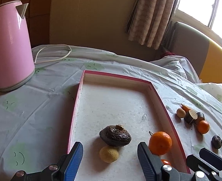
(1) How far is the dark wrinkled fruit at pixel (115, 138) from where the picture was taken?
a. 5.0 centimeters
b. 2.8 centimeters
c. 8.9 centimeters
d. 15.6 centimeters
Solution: d.
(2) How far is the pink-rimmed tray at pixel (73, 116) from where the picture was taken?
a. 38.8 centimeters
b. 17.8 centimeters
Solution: b.
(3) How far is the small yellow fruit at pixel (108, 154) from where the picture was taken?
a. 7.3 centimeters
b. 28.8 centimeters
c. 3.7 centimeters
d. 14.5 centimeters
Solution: d.
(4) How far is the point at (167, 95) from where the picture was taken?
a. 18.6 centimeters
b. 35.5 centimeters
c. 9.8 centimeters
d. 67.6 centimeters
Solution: b.
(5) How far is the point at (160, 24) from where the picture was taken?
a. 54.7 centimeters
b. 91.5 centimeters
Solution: b.
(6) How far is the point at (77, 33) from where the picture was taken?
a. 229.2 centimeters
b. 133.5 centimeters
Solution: b.
